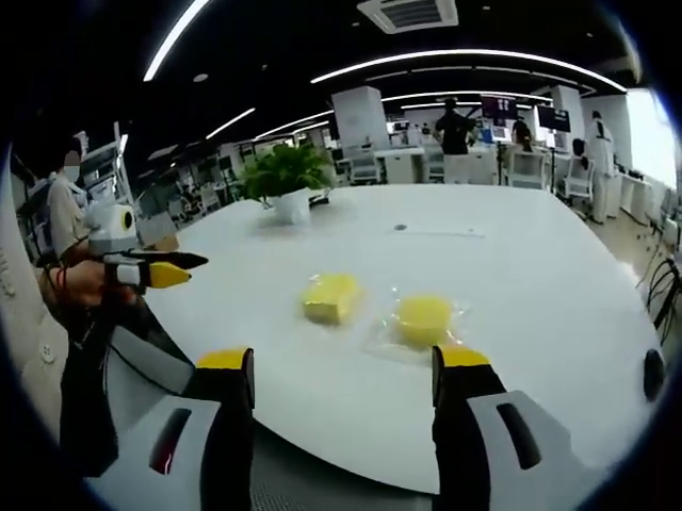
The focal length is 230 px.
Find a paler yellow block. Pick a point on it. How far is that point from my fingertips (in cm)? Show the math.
Where the fingertips would meet: at (360, 343), depth ≈ 12.8 cm
Paler yellow block: at (330, 298), depth ≈ 36.8 cm
Forward = object depth − fingertip depth = 36.8 − 12.8 = 24.0 cm
Right of the fingertips ≈ -3.0 cm
Down from the fingertips ≈ 2.2 cm
Total distance = √(forward² + right² + down²) = √(24.0² + (-3.0)² + 2.2²) = 24.3 cm
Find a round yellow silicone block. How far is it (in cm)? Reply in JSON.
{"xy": [424, 314], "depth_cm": 29.5}
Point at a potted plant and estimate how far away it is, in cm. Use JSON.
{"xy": [278, 180], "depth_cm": 78.4}
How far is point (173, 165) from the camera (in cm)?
442.7
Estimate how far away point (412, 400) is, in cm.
21.8
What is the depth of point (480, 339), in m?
0.27
